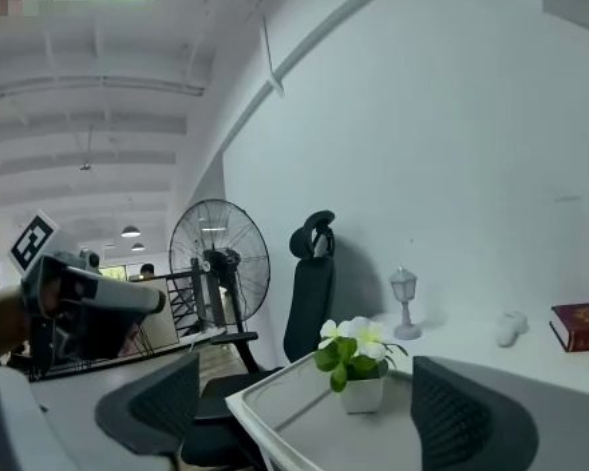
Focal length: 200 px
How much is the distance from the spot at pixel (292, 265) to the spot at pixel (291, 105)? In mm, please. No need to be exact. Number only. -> 901
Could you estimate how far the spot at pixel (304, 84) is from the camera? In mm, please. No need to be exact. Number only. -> 943
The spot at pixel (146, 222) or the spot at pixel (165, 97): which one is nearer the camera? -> spot at pixel (165, 97)
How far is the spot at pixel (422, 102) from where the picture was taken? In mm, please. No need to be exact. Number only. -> 525
